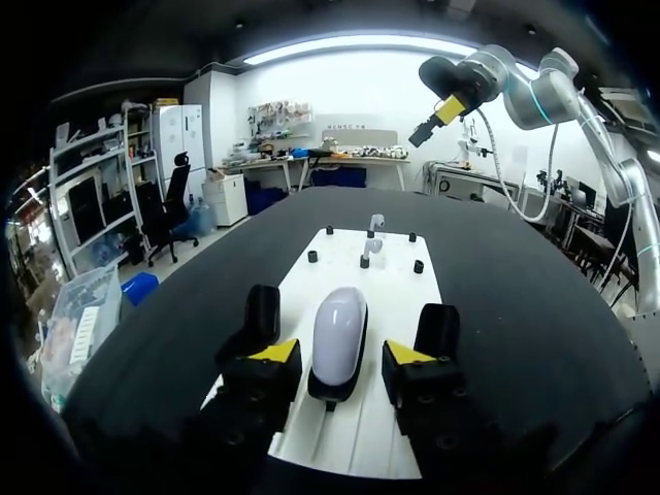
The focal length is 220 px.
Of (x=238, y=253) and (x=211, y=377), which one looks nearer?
(x=211, y=377)

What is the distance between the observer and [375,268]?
0.788ft

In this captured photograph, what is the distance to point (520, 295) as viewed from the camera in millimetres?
199

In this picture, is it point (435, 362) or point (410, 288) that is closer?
point (435, 362)

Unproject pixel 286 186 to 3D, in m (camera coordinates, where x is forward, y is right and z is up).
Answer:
(2.920, -0.843, 1.053)

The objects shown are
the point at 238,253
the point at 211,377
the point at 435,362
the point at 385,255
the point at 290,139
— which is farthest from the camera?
the point at 290,139

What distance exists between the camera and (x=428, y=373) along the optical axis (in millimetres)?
70

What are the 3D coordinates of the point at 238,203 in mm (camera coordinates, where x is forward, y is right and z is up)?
(2513, -1373, 723)

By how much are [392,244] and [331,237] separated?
0.086 m

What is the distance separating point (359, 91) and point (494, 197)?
244.5 centimetres

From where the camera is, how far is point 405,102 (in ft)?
7.552

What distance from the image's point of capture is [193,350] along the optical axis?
0.142 meters

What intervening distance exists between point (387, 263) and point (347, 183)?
255.3 centimetres

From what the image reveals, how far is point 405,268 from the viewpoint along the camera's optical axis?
0.238 m

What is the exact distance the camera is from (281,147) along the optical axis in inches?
115.94

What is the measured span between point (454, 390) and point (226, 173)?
357.1cm

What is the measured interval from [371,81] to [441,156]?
4.720 feet

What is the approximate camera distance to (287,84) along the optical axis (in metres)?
2.467

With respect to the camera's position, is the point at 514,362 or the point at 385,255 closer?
the point at 514,362

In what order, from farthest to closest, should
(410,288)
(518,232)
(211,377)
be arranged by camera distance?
(518,232) → (410,288) → (211,377)

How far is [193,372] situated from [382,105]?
3217mm

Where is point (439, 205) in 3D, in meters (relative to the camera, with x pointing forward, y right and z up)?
(0.512, 0.244, 0.139)

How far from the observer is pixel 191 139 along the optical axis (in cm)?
223.4
